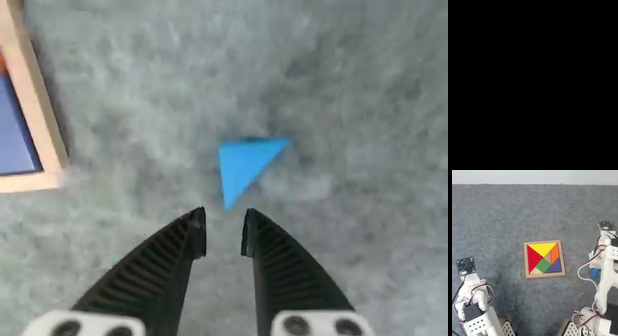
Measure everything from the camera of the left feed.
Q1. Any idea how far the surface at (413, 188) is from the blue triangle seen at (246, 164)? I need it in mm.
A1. Approx. 93mm

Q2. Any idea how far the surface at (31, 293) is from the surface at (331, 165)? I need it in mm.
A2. Approx. 204mm

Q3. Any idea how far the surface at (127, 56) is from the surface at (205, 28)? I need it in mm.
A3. Approx. 40mm

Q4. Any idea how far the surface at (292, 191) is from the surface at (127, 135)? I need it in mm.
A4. Approx. 94mm

